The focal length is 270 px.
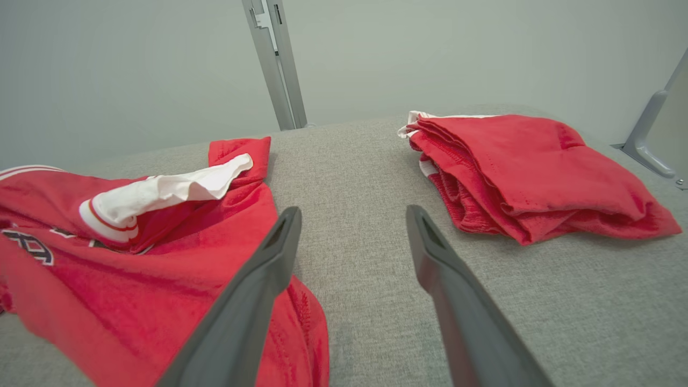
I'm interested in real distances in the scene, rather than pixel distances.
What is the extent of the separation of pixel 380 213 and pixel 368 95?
0.513 meters

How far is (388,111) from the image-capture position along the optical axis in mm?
692

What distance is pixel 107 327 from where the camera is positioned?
6.27 inches

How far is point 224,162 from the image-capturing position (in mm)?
276

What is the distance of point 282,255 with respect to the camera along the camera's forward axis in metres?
0.084

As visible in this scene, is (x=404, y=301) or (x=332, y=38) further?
(x=332, y=38)

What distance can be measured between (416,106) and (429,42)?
0.150 metres

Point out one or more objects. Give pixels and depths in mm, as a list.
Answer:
- jersey [134,269]: 173 mm

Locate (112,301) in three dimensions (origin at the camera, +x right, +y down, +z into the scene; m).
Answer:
(-0.152, 0.073, 0.169)

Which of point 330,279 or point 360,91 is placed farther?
point 360,91

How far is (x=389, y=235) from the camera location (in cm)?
20.3

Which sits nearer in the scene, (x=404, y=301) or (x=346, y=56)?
(x=404, y=301)

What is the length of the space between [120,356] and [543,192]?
0.280 m

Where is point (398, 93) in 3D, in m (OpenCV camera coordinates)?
(0.141, -0.247, 0.667)

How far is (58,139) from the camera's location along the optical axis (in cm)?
66.1

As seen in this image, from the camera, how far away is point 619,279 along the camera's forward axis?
162 mm

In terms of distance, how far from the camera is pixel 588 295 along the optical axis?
6.16 inches

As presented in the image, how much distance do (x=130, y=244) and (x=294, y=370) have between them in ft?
0.494
